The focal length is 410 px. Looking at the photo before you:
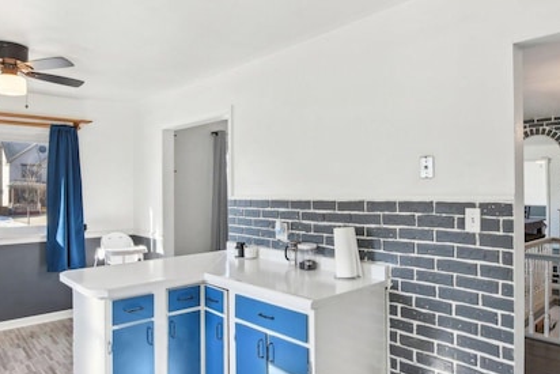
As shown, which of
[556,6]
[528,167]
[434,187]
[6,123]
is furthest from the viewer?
[528,167]

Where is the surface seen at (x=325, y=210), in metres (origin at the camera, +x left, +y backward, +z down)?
(-0.31, -2.83, 0.16)

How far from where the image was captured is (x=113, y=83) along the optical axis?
4234 millimetres

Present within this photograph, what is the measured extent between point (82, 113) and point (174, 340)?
11.2ft

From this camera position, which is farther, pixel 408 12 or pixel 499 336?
pixel 408 12

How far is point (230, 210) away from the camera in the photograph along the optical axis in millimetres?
3673

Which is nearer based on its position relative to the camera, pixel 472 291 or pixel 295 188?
pixel 472 291

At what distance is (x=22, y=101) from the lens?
14.7ft

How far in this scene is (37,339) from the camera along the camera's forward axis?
159 inches

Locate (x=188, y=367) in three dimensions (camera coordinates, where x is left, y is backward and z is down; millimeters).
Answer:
(590, -2627, 1160)

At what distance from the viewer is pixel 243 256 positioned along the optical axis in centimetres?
330

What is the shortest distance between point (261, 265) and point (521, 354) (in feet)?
5.42

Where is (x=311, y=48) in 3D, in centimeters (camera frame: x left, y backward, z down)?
(-23, -295, -98)

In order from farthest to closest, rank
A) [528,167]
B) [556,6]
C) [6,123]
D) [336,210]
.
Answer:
[528,167] → [6,123] → [336,210] → [556,6]

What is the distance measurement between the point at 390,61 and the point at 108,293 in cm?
211

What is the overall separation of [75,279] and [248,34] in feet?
6.46

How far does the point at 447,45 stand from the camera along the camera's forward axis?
2238 millimetres

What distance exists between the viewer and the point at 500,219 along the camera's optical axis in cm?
202

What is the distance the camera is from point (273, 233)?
10.6ft

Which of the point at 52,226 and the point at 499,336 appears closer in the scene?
the point at 499,336

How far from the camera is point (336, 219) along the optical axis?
9.04ft

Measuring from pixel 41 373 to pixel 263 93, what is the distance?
2.88 m

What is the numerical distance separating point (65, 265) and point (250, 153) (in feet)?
8.70
